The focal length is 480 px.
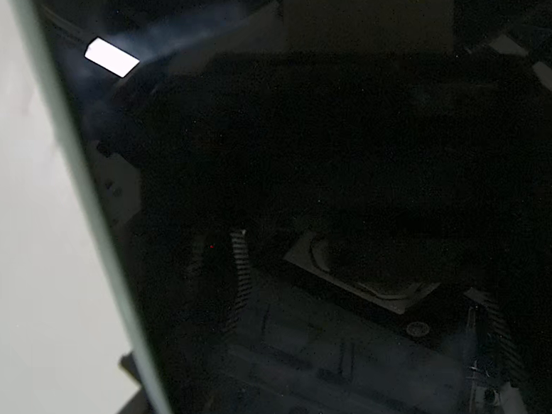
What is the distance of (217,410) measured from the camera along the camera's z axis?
9.9 centimetres

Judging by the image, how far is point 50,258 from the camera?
0.435ft

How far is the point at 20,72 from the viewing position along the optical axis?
0.108 meters

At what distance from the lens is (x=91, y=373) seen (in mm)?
151

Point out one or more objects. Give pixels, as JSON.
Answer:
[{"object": "pale blue case", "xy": [356, 77]}]

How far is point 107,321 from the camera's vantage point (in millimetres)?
141
